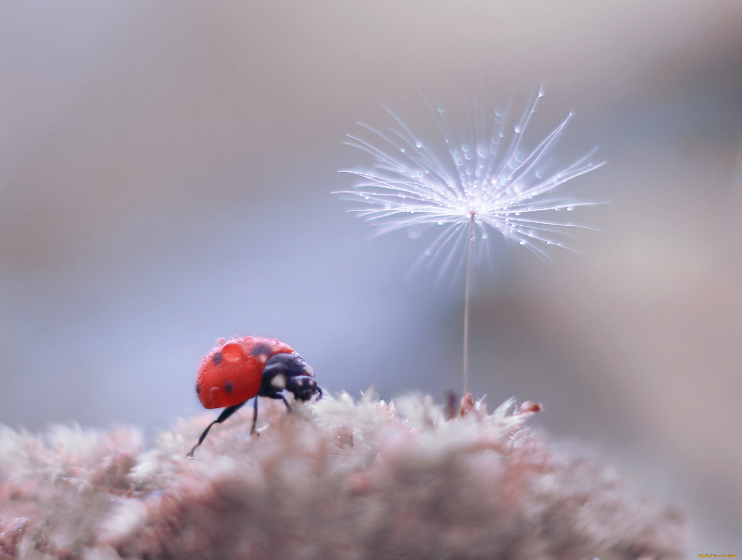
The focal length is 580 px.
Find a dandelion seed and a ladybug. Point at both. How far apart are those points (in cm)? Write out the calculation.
Dandelion seed: at (466, 188), depth ≈ 3.5 cm
Ladybug: at (251, 376), depth ≈ 3.0 cm
Difference in the image plane ≈ 1.6 cm
Depth difference = 3.5 - 3.0 = 0.5 cm
Total distance = √(difference in the image plane² + depth difference²) = √(1.6² + 0.5²) = 1.7 cm
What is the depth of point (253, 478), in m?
0.02
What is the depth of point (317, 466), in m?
0.02
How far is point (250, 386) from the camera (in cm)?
3.0
